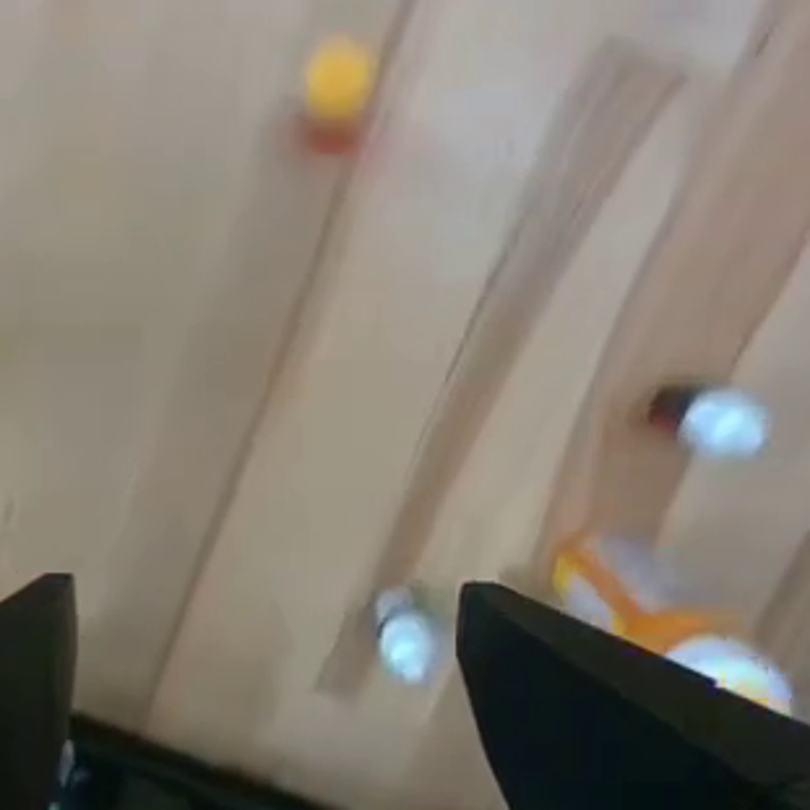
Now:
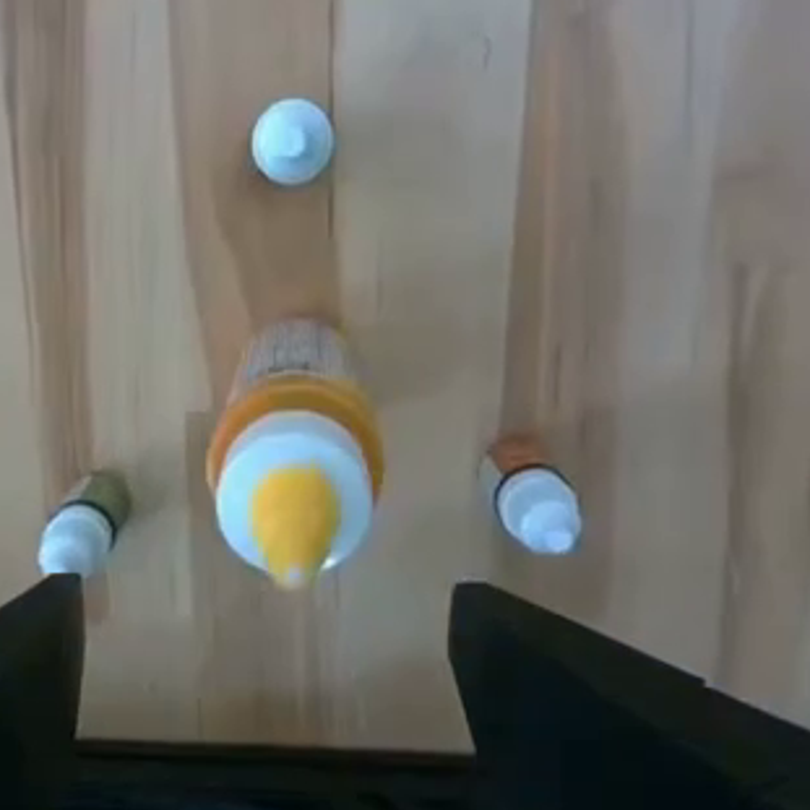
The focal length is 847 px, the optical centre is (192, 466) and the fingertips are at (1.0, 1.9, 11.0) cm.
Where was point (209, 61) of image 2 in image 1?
[647, 328]
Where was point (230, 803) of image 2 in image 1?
out of view
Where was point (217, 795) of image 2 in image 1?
out of view
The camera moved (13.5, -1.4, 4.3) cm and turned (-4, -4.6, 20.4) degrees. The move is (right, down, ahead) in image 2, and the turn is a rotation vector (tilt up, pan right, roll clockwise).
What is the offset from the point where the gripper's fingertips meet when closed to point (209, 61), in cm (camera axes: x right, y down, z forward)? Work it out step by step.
Match in image 1: (647, 328)
Lens distortion: small
Corrected for the turn = (647, 328) rotated by (4, 4.6, -20.4) degrees = (654, 86)
Parallax in x = 654 - 209 = 445 px
Pixels from centre = 654 - 192 = 462 px
Depth = (focal length * move right - pixels from centre * move ahead) / parallax = (847 * 13.5 - 462 * 4.3) / 445 = (11434.5 - 1986.6) / 445 = 9447.9 / 445 = 21.2 cm
Right of the camera = (x - centre x) * depth / focal length = (209 - 192) * 21.2 / 847 = 0.4 cm
Down from the camera = (y - centre y) * depth / focal length = (61 - 466) * 21.2 / 847 = -10.1 cm
Offset = (right, down, depth) - fingertips = (0.4, -10.1, 21.2) - (1.0, 1.9, 11.0) = (-0.6, -12.0, 10.2) cm
Would the fingertips close on that exact spot? no
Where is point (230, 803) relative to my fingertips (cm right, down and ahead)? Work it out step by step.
Match in image 1: out of view, so can't triangulate
Depth: about 25.3 cm
Right of the camera = (x - centre x) * depth / focal length = (230 - 192) * 25.3 / 847 = 1.1 cm
Down from the camera = (y - centre y) * depth / focal length = (803 - 466) * 25.3 / 847 = 10.1 cm
Offset = (right, down, depth) - fingertips = (1.1, 10.1, 25.3) - (1.0, 1.9, 11.0) = (0.1, 8.2, 14.3) cm
Would the fingertips close on that exact spot? no
